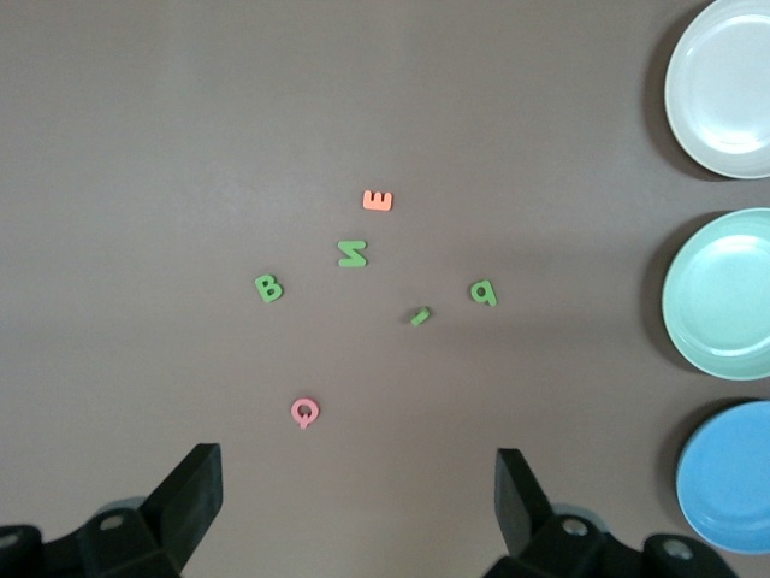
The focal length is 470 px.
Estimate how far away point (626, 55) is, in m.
0.51
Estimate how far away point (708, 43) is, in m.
0.51
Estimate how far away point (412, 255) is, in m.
0.55
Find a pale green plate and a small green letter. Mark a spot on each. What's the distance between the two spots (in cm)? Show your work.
Pale green plate: at (717, 279), depth ≈ 54.4 cm
Small green letter: at (268, 288), depth ≈ 55.1 cm
Offset across the image ≈ 52.9 cm
Depth offset = 55.1 - 54.4 = 0.7 cm
Straight-line distance = sqrt(offset across the image^2 + depth offset^2) = sqrt(52.9^2 + 0.7^2) = 52.9 cm
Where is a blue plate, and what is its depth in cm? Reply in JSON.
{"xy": [723, 476], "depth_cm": 57.9}
